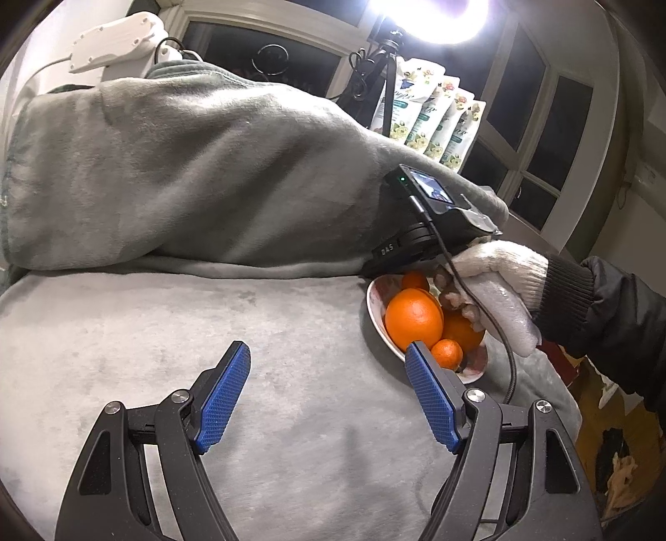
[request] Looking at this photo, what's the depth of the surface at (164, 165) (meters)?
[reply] ~0.177 m.
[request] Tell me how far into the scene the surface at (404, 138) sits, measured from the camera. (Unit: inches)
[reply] ~17.7 in.
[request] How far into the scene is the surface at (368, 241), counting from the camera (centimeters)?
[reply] ~35.3 cm.
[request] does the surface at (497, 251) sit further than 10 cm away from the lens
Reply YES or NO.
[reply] YES.
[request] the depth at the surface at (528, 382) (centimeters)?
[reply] ~27.5 cm.
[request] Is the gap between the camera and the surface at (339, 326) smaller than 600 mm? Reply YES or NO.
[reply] YES.
